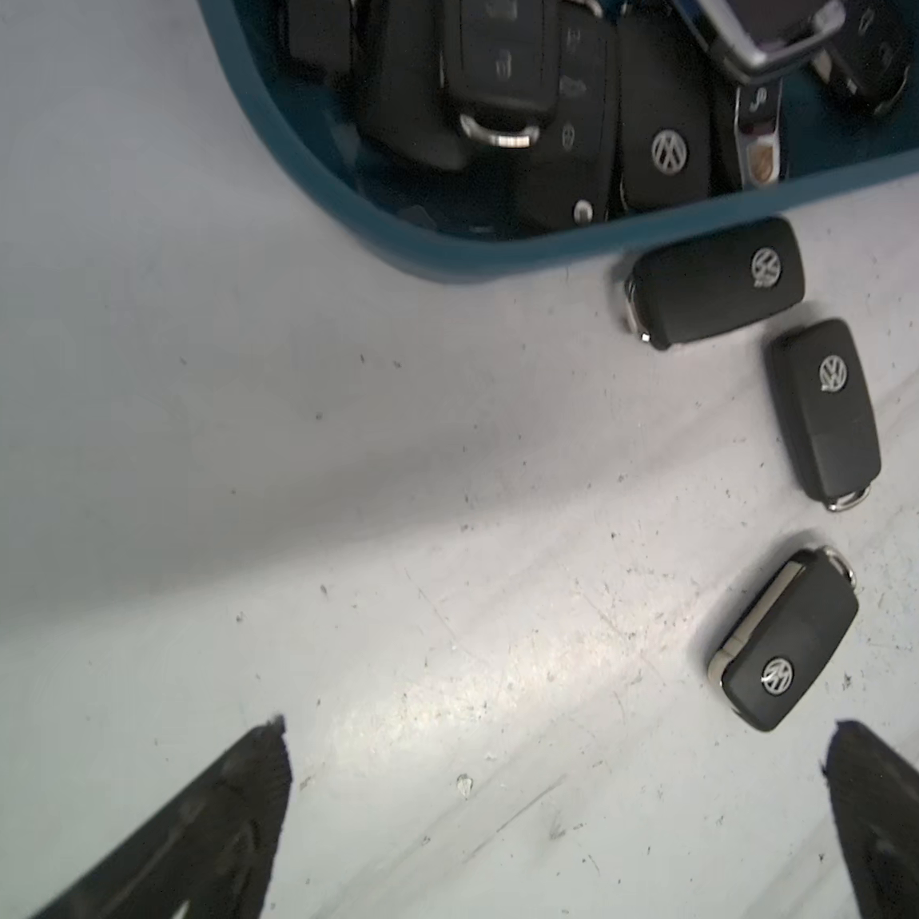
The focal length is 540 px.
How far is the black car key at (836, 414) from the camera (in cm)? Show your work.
Actual span ≈ 3.5 cm
Edge pixels: (782, 429), (871, 405)
Apparent span = √((871 - 782)² + (429 - 405)²) = 92 px
Distance from the camera = focal length · actual span / apparent span = 540 · 3.5 / 92 = 20.5 cm
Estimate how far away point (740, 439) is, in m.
0.207
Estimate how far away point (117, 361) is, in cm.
14.7
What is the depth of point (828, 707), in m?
0.226
